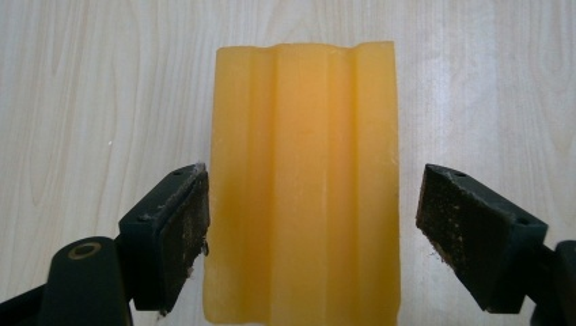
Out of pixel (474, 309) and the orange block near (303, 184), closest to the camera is the orange block near (303, 184).
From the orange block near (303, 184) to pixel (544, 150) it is 6.7 inches.
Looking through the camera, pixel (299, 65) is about 4.5 inches away.
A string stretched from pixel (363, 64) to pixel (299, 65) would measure 1.0 inches.
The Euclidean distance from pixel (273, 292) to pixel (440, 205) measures 2.5 inches.
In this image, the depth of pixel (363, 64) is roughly 4.4 inches.
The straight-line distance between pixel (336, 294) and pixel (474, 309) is 4.9 inches.
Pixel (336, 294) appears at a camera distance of 4.1 inches.
